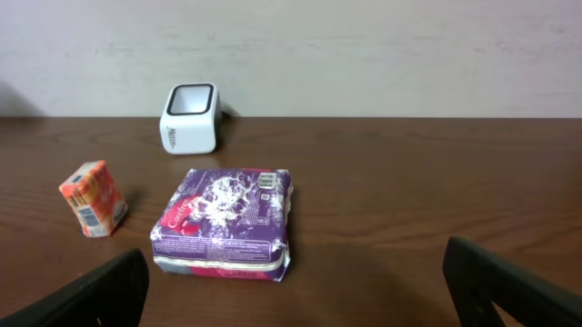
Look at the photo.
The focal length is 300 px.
[request] A card covers exactly one half of the image, left or right. Which half must it be if the white scanner seen at 191,114 is showing?
[a] right
[b] left
[reply] a
[request] If only the gripper can be moved, which way, right or left, should it go in the camera image to line up with the white scanner seen at 191,114?
[a] right
[b] left
[reply] b
